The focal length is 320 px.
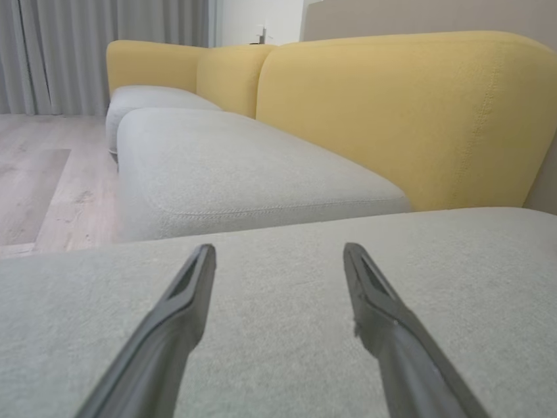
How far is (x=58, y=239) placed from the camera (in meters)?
0.99

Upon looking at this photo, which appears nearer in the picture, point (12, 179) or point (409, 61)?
point (409, 61)

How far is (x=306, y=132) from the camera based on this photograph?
1.16 metres

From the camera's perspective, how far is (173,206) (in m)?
0.49

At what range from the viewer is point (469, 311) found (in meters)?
0.24

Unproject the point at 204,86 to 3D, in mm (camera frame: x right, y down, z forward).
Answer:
(-526, -864, 2328)

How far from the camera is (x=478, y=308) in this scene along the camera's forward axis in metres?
0.24

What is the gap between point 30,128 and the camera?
2.34 metres

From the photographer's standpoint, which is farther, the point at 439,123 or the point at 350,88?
the point at 350,88

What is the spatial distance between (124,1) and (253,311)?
11.703 ft

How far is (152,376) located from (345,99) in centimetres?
98.5

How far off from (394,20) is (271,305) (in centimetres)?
125.7

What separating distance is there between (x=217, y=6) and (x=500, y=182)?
303.1 centimetres

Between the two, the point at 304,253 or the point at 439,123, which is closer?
the point at 304,253

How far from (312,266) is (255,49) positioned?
1568 millimetres

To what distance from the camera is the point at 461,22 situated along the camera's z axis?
0.94 meters

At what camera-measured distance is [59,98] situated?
293.2cm

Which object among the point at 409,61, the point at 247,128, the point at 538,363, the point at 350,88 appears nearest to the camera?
the point at 538,363

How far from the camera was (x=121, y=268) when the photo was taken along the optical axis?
26.3 cm

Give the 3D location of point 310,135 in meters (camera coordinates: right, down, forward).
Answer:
(0.109, -0.254, 1.133)

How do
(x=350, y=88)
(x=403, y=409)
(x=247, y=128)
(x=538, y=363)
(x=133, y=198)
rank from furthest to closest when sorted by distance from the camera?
(x=247, y=128), (x=350, y=88), (x=133, y=198), (x=538, y=363), (x=403, y=409)

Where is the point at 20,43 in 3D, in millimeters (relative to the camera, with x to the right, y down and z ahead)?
(-2146, -1376, 2660)

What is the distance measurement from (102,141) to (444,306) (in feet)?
7.95
